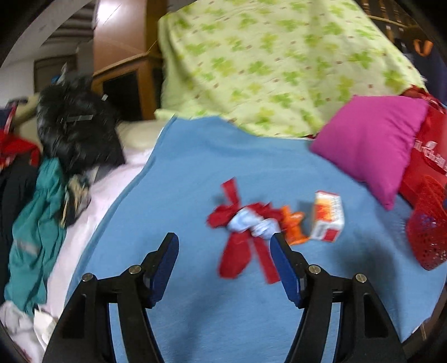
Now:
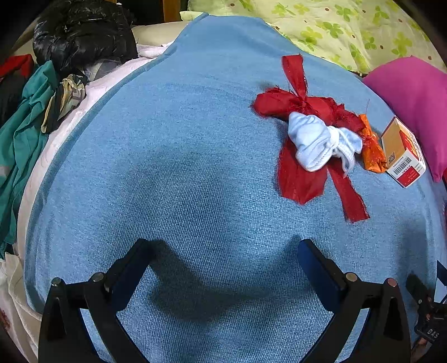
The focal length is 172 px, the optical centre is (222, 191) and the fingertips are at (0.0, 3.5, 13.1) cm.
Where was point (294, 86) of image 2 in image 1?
[233, 201]
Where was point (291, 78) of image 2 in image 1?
[229, 197]
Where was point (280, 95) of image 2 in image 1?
[223, 211]
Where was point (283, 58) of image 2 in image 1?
[223, 184]
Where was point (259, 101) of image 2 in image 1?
[210, 218]
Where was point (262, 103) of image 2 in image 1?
[211, 219]
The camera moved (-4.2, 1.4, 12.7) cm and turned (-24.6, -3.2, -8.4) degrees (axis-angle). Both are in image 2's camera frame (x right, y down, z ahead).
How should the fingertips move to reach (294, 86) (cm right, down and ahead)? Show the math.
Match in image 1: (233, 201)
Lens distortion: too large to triangulate
Depth by eye: about 15.1 cm
Right of the camera: about 7.9 cm
Down from the camera: about -11.6 cm
From the fingertips = (right, down, depth) - fingertips = (7.9, -11.6, 15.1) - (0.0, 3.5, 13.1) = (7.9, -15.1, 2.0) cm
Between the fingers? no
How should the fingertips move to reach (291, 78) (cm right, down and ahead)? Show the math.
Match in image 1: (229, 197)
Lens distortion: too large to triangulate
Depth by eye: about 14.7 cm
Right of the camera: about 7.5 cm
Down from the camera: about -12.3 cm
From the fingertips = (right, down, depth) - fingertips = (7.5, -12.3, 14.7) - (0.0, 3.5, 13.1) = (7.5, -15.8, 1.6) cm
Between the fingers? no
